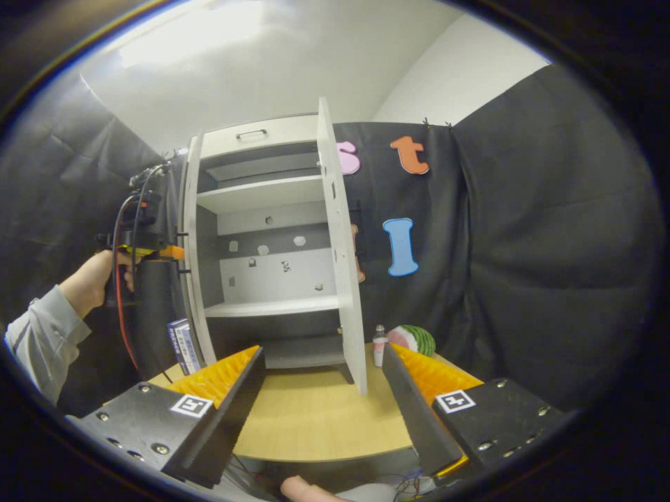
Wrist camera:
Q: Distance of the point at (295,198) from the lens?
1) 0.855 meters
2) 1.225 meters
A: 1)
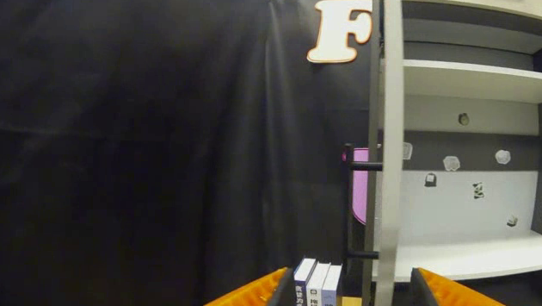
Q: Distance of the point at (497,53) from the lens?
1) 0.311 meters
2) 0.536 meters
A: 2)
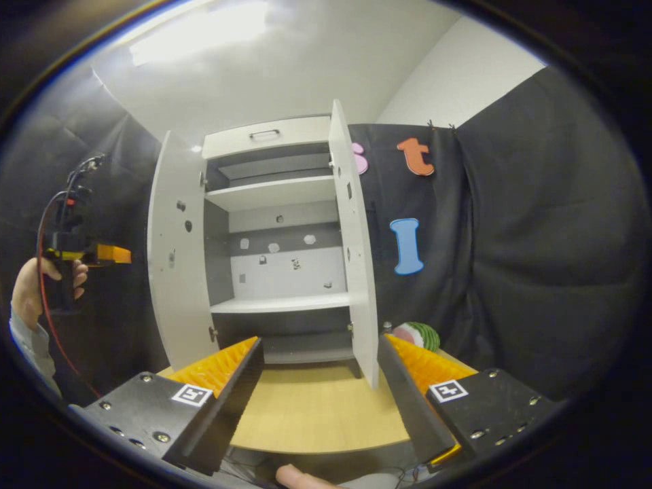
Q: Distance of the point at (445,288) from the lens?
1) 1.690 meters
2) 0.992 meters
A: 2)
